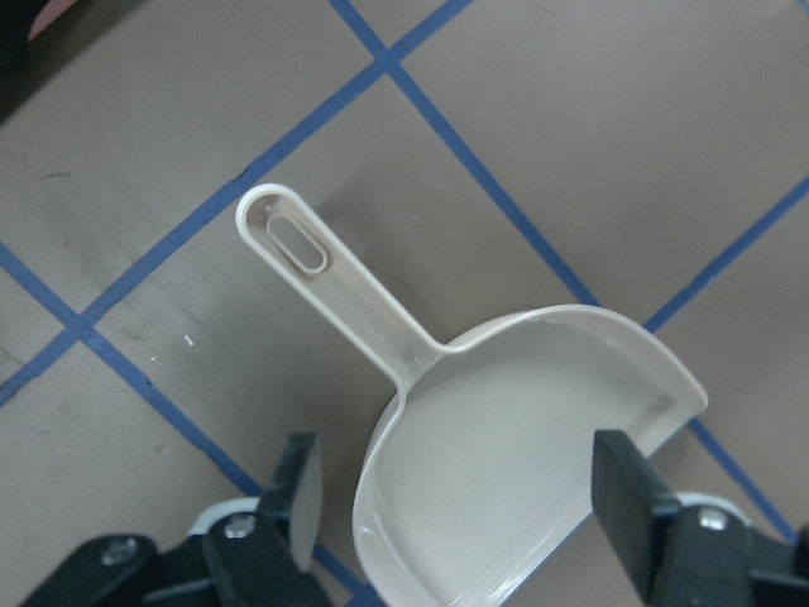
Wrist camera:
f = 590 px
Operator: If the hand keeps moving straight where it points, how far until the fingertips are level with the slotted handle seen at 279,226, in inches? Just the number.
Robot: 8.0
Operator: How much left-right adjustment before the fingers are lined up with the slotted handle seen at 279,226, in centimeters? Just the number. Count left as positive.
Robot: 9.6
